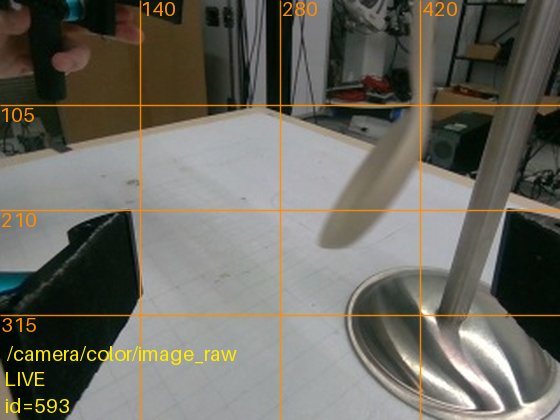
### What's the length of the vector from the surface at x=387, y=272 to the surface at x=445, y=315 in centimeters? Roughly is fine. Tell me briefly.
7 cm or so.

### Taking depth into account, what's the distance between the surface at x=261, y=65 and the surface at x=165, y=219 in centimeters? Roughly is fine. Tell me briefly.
I get 133 cm.

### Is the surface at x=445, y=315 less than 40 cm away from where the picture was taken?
Yep.

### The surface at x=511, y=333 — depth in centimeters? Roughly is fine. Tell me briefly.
Maybe 27 cm.

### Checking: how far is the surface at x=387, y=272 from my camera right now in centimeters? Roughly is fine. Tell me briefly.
It's about 33 cm away.

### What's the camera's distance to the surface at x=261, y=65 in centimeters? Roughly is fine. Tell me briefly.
I'd estimate 159 cm.

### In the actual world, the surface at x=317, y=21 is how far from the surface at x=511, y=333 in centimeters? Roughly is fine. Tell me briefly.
Best guess: 252 cm.

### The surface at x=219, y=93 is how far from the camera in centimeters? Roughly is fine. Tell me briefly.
That's 252 cm.

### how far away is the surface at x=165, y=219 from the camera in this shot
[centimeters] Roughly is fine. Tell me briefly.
Looks like 42 cm.

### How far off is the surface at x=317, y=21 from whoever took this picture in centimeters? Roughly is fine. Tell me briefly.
I'd say 243 cm.

